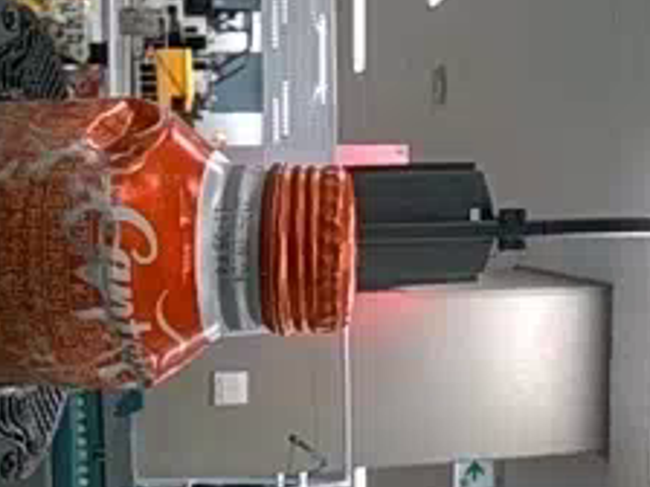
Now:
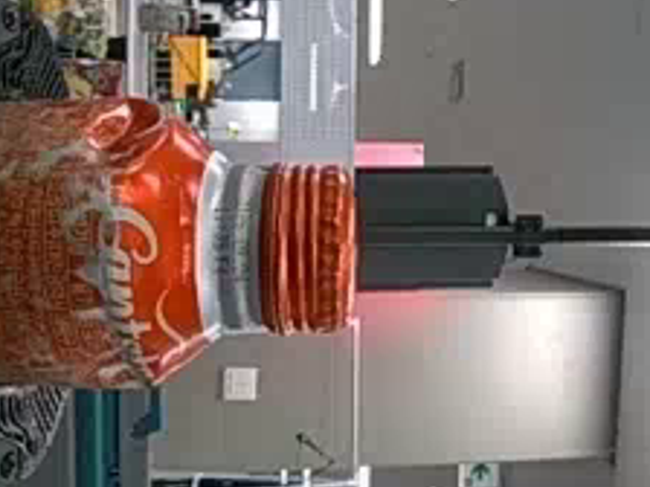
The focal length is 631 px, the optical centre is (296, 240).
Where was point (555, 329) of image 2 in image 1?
[543, 324]
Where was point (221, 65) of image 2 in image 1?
[207, 77]
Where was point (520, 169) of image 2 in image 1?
[501, 167]
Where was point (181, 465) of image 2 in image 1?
[173, 472]
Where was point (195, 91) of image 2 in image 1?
[181, 103]
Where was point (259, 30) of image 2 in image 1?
[244, 42]
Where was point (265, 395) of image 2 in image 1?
[255, 400]
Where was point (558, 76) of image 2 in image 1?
[539, 76]
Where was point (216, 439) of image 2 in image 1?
[208, 445]
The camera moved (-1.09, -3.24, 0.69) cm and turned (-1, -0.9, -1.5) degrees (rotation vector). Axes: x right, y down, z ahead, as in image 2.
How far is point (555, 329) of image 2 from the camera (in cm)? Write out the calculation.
Same point in image 1: (543, 324)
Lens distortion: small
Without the rotation = (543, 324) rotated by (1, 0.9, 1.5) degrees = (552, 320)
Shift in y = 320 - 329 = -9 px, too small to triangulate
Estimated depth ≈ 252.2 cm
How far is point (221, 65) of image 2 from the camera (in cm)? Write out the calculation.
Same point in image 1: (207, 77)
Lens distortion: small
Without the rotation = (207, 77) rotated by (1, 0.9, 1.5) degrees = (221, 63)
Shift in y = 63 - 65 = -2 px, too small to triangulate
Estimated depth ≈ 853.0 cm
